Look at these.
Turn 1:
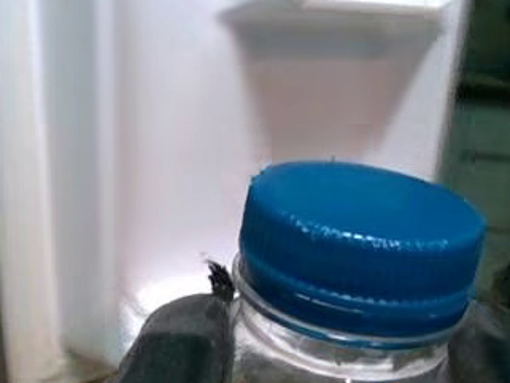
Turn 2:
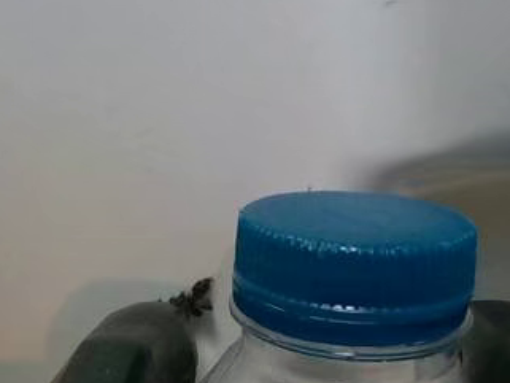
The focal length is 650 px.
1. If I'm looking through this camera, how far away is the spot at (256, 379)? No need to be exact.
80 mm
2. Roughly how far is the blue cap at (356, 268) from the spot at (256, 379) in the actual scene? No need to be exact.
23 mm
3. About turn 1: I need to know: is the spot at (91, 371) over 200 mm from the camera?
yes
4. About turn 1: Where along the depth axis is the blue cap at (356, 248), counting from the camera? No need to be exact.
67 mm
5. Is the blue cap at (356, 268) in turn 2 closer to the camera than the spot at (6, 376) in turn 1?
yes
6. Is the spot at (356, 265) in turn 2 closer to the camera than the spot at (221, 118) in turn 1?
yes
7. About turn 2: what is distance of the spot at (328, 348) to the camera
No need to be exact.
73 mm
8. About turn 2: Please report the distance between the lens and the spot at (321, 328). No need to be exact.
71 mm
